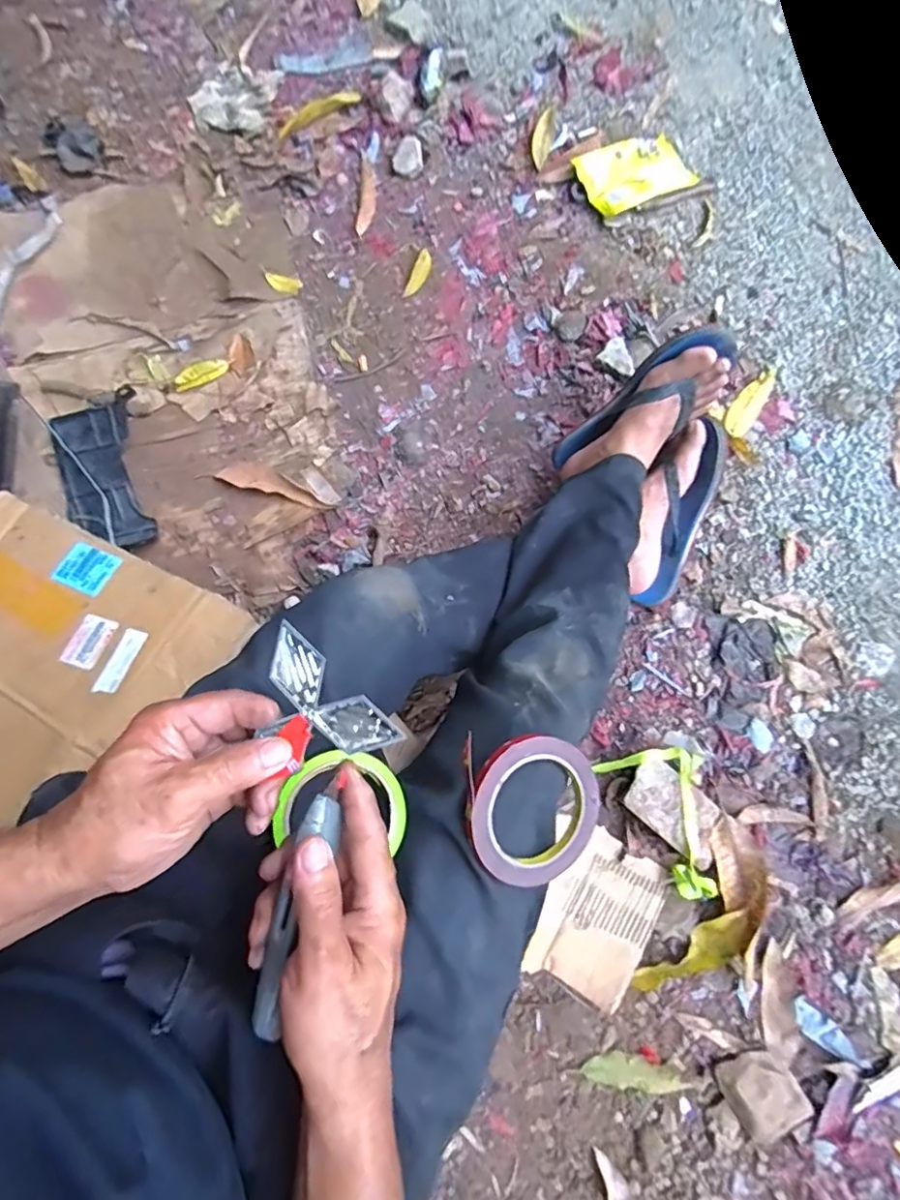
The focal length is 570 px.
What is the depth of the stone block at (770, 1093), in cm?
61.5
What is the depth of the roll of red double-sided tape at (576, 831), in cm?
41.2
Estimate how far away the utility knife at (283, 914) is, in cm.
31.1
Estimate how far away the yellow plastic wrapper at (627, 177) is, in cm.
91.3
